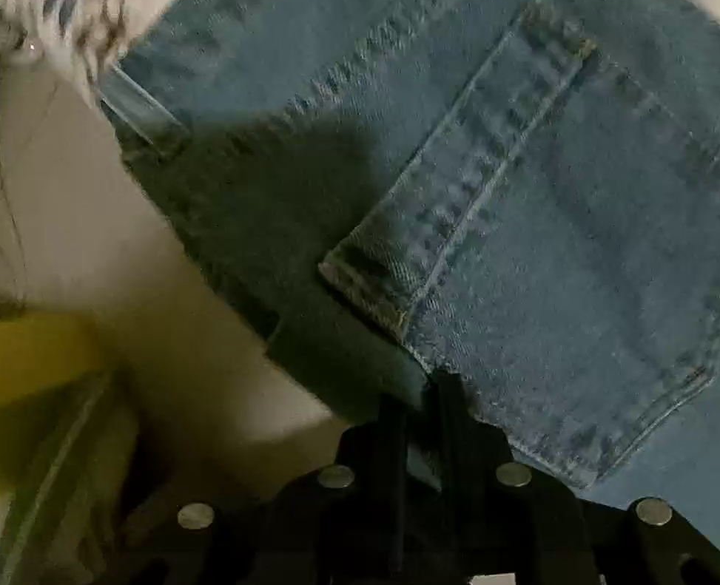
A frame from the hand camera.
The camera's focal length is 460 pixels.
**Need the farther of the surface at (712, 461) and the surface at (130, 71) from the camera. Reply in plain English.**
Of the surface at (712, 461) and the surface at (130, 71), the more distant from the viewpoint is the surface at (130, 71).

**Which one is more distant from the lens: the surface at (316, 494) or the surface at (507, 258)? Reply in plain English.**
Of the two, the surface at (316, 494) and the surface at (507, 258), the farther is the surface at (507, 258).

**Find the depth of the surface at (645, 35). Reply in plain English.**
The camera sees the surface at (645, 35) at a depth of 10.7cm.

**How far off is the surface at (479, 96) from whoever took this picture? Reply in plain English.**
The distance between the lens and the surface at (479, 96) is 11.8cm.

**Compute the depth of the surface at (169, 282) in camera coordinates. Reply in plain English.**
From the lens, the surface at (169, 282) is about 65.3cm away.

